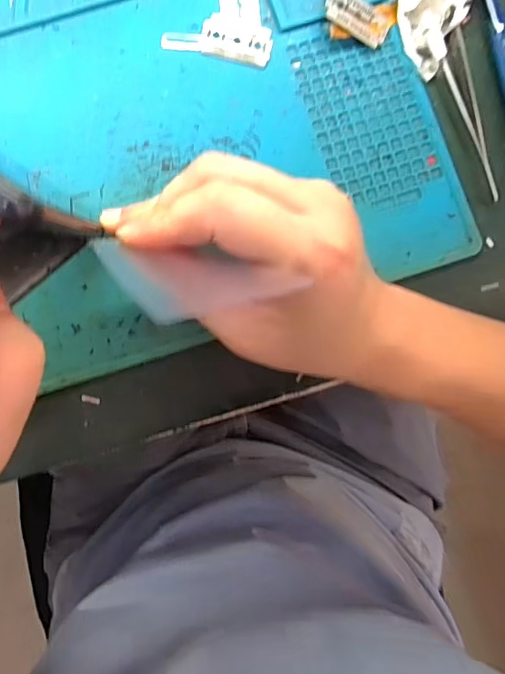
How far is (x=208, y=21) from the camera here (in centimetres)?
24.5

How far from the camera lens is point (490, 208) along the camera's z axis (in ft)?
0.967

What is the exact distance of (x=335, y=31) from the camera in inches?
10.03

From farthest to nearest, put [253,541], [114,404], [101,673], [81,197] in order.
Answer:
1. [253,541]
2. [101,673]
3. [114,404]
4. [81,197]

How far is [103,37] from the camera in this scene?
0.240 meters

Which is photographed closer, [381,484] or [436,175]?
[436,175]

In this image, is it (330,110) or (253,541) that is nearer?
(330,110)

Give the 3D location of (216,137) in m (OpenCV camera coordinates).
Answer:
(-0.021, -0.119, 0.260)

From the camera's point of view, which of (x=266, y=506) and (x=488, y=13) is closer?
(x=488, y=13)

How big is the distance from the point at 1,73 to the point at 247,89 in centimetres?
14.8

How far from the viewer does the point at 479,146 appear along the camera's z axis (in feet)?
0.918

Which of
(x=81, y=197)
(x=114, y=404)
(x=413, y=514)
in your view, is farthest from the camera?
(x=413, y=514)

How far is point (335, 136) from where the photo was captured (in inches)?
10.72

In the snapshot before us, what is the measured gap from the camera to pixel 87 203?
0.253 metres

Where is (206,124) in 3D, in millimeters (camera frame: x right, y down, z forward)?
(-27, -127, 258)

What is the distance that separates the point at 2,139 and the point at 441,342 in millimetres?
253

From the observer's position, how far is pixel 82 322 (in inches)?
10.38

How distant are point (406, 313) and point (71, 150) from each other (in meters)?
0.197

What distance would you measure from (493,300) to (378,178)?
9.5 cm

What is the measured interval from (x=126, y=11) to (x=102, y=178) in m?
0.104

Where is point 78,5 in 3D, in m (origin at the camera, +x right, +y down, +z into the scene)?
(-0.102, -0.197, 0.233)

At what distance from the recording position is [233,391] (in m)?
0.282

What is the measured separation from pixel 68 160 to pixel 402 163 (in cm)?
19.6
